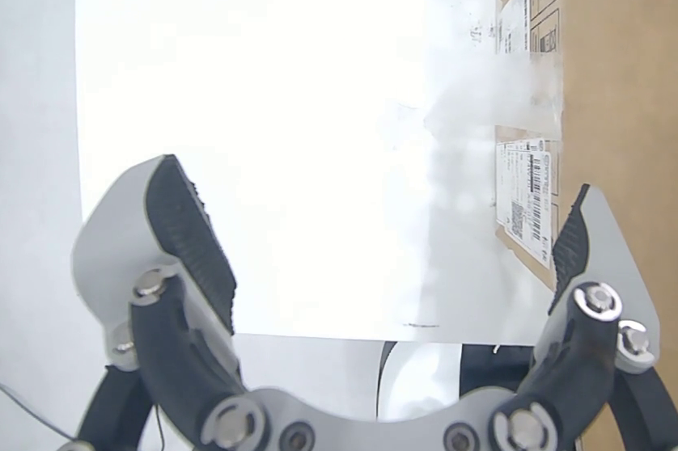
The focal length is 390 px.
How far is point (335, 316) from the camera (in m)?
0.402
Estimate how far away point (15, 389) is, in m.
1.056
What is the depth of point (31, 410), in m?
1.057
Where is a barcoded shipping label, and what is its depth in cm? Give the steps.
Position in the image: (523, 164)
Edges: (523, 140), (523, 248)
Span in the image = 248 - 140 = 108 px
Actual span ≈ 8.3 cm
Distance = focal length × actual span / span in the image = 390 × 8.3 / 108 = 30.0 cm
